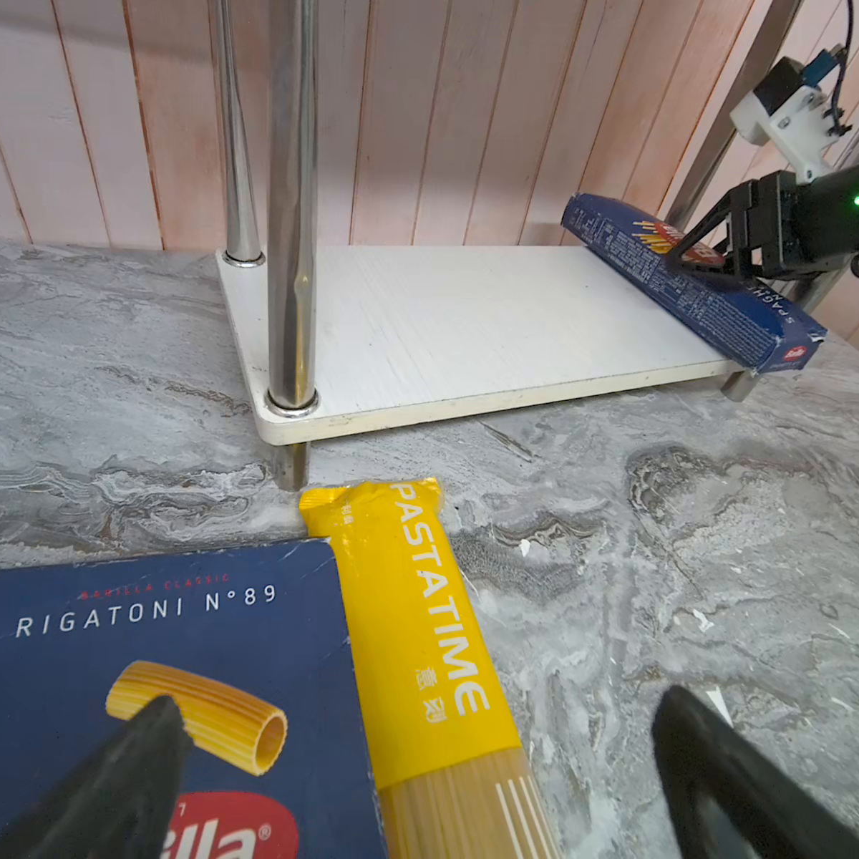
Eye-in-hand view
How far is the fingertip position from the rigatoni box at (42, 670) (cm)? No need to be exact. Format: JSON
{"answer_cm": 14}
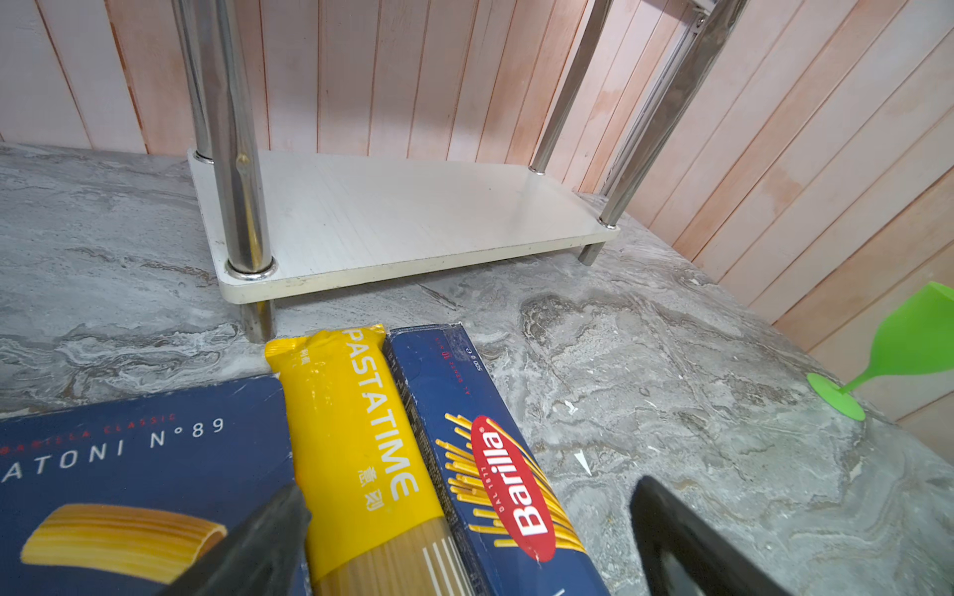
How far is the fingertip position from the spaghetti box at (496, 465) (cm)? No need to be exact. Format: JSON
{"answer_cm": 12}
